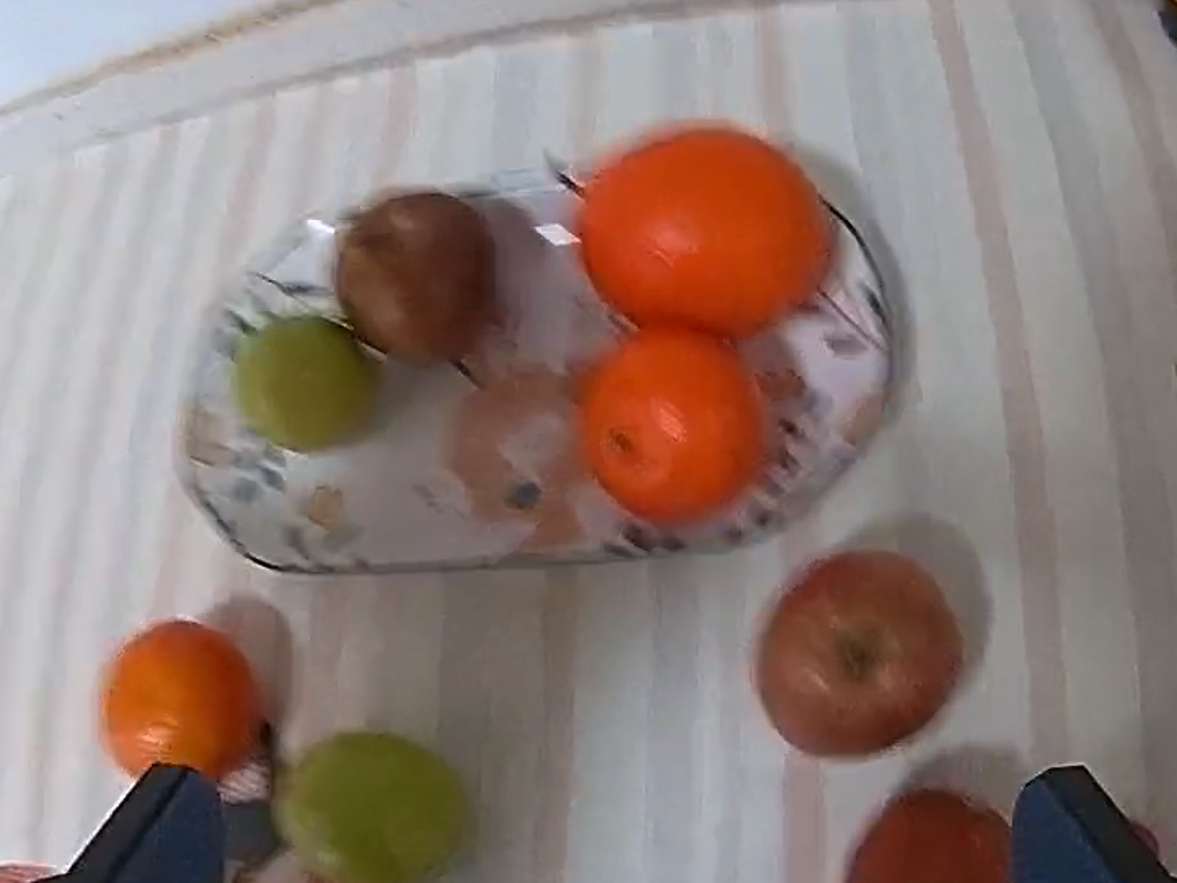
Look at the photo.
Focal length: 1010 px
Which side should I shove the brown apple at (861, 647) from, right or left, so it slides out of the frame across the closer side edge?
left
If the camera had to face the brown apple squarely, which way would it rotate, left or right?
right
